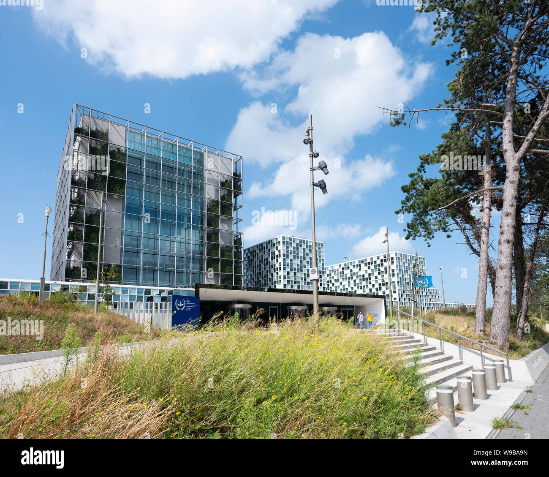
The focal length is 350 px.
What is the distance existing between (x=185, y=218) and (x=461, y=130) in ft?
125

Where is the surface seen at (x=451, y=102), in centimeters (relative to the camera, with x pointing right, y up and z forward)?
(1000, 769, 1967)

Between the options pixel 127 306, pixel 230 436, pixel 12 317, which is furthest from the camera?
pixel 127 306

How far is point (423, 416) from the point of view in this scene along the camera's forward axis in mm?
5840

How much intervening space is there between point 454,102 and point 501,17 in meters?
4.25

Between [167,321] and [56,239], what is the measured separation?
157 feet

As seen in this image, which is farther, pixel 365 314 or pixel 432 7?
pixel 365 314

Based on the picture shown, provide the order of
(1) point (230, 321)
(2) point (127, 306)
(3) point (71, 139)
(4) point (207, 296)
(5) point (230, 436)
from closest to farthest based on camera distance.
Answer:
1. (5) point (230, 436)
2. (1) point (230, 321)
3. (2) point (127, 306)
4. (4) point (207, 296)
5. (3) point (71, 139)

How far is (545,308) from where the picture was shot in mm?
50062

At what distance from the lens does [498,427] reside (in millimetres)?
6715

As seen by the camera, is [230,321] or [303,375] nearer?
[303,375]

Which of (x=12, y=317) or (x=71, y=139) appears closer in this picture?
(x=12, y=317)

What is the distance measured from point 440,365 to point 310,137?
31.0ft

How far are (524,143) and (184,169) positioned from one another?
4299 cm

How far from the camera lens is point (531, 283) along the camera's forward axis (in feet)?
77.6

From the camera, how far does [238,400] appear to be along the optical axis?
447 centimetres

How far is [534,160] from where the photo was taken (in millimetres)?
19125

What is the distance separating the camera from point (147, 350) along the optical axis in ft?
16.1

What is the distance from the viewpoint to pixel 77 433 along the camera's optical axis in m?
3.23

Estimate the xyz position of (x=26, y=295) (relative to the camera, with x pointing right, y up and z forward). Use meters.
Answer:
(-9.88, -2.26, 13.87)

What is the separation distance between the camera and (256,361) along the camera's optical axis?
17.4 feet

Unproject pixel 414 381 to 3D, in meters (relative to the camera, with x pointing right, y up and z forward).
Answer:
(2.74, -2.81, 6.84)

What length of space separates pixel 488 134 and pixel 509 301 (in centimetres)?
921
